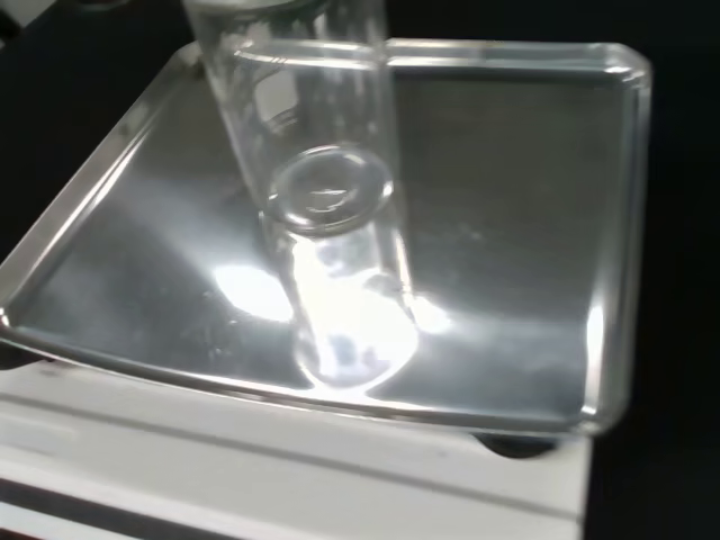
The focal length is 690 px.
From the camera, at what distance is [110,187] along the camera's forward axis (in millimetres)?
254

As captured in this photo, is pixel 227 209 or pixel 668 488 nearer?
pixel 668 488

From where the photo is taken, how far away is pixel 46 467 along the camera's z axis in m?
0.190

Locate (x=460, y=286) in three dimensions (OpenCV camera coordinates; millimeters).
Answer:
(28, 4, 199)

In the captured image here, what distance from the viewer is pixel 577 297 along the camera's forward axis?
19.0 centimetres

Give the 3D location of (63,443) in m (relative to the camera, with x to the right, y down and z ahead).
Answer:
(-0.084, 0.048, 0.194)

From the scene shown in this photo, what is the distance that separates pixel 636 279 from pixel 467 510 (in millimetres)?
80

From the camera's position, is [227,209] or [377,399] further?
[227,209]

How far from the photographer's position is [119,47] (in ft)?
1.075

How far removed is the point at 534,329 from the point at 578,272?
2.4 cm

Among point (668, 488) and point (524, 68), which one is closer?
point (668, 488)

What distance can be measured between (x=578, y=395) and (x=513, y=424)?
1.8 cm

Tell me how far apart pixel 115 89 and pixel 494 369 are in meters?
0.218

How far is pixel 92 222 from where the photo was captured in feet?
0.793

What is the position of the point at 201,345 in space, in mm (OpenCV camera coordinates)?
(-46, 22, 198)

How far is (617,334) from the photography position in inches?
7.12

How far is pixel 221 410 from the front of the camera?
19.1 centimetres

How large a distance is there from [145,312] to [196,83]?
0.401ft

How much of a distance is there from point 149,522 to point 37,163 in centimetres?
16.7

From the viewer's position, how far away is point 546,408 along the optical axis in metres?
0.169

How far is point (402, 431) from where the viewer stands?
178 millimetres
